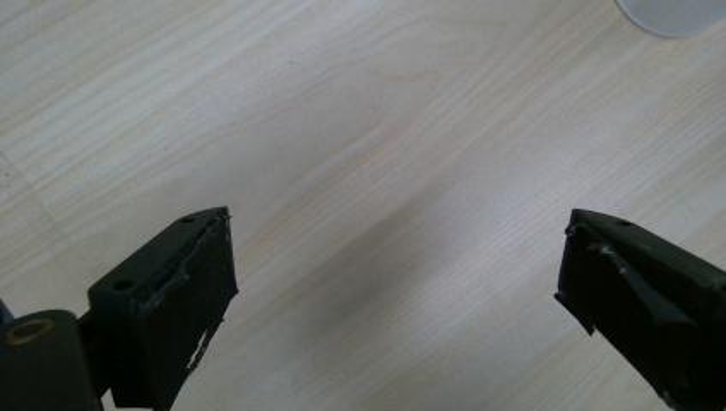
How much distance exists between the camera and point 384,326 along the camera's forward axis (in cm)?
15.9

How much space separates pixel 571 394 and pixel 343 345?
103mm

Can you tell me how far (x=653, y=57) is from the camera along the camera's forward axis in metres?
0.171

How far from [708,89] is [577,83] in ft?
0.204

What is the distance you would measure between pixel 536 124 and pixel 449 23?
0.060m

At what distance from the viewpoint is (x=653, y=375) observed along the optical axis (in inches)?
2.67

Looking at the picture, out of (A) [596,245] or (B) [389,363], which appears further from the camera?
(B) [389,363]

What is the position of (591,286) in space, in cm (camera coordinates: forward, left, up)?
(8.2, -5.1, -1.8)

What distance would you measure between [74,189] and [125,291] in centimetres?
13.0

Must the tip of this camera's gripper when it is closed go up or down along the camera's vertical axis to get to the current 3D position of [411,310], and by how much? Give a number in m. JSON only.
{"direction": "down", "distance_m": 0.038}

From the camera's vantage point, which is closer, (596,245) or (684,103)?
(596,245)

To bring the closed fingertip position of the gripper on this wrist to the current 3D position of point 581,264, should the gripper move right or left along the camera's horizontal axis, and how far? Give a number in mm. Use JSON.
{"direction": "right", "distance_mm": 41}

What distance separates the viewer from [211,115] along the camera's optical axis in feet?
0.527

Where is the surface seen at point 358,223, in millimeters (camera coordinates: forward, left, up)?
(161, 2, -8)

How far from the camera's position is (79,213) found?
156mm

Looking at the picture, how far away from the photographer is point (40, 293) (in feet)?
0.505

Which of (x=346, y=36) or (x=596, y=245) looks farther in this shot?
(x=346, y=36)

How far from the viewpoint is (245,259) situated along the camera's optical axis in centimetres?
15.8

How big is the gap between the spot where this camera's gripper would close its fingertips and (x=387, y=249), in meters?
0.049

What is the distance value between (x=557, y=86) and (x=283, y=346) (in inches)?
6.60

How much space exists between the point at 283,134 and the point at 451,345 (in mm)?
117

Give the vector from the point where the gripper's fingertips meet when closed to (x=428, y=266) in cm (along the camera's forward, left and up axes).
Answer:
(4.8, -1.9, -1.9)

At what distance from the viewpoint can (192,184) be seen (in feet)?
0.521

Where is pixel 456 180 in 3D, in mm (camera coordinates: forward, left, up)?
(164, -41, 11)

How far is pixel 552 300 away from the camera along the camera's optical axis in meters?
0.164
